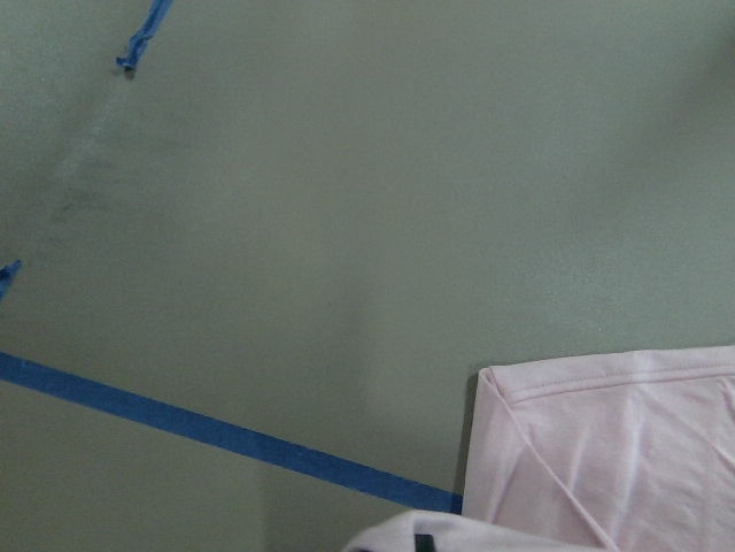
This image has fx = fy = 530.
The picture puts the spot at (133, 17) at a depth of 28 cm.
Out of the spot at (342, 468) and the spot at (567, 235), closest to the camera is the spot at (342, 468).
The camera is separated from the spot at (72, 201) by 24 cm.
